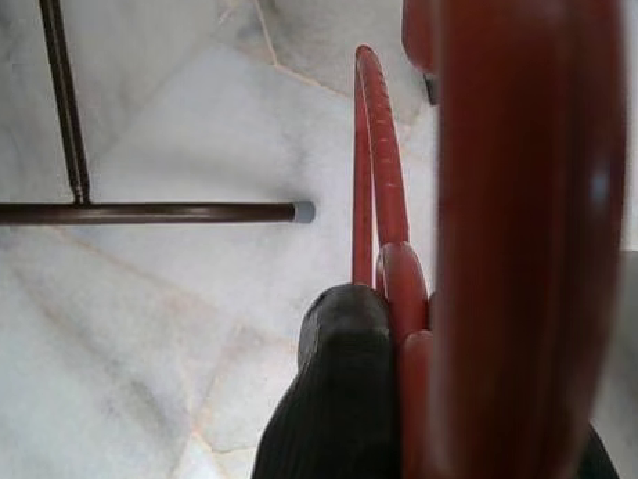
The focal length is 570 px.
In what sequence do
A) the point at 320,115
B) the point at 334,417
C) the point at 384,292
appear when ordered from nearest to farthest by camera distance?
the point at 334,417
the point at 384,292
the point at 320,115

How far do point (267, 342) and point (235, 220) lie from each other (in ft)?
0.532

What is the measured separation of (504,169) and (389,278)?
36 mm

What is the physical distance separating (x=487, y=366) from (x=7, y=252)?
0.777 m

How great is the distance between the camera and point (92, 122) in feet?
2.283

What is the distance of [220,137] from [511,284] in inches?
24.61

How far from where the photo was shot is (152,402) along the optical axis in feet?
2.296

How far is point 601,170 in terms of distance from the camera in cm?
6.8

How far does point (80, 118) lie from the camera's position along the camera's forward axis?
0.699 meters

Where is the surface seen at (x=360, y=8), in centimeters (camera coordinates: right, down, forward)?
(4.8, -25.6, 62.7)

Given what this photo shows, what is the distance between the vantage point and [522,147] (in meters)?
0.067

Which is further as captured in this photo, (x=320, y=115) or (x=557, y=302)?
(x=320, y=115)

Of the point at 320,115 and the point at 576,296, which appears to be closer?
the point at 576,296

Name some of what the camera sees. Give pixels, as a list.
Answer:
- red plastic hanger [518, 206]

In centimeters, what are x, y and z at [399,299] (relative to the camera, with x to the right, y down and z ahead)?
(1.3, 1.0, 9.1)

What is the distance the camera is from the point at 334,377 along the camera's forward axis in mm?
69

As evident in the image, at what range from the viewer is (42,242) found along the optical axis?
0.719 metres

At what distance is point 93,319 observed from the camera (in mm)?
710
